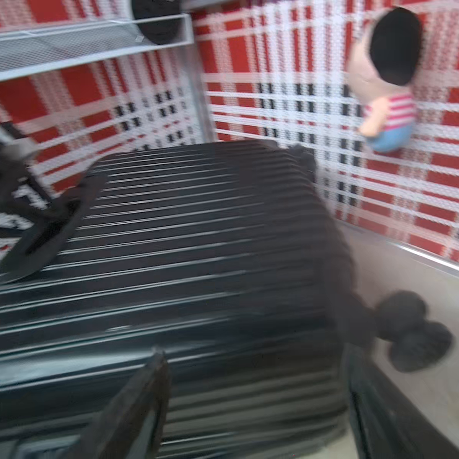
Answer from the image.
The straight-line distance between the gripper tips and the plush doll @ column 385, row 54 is 39.9 cm.
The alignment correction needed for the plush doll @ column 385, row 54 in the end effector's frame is 17.3 cm to the right and 12.6 cm up.
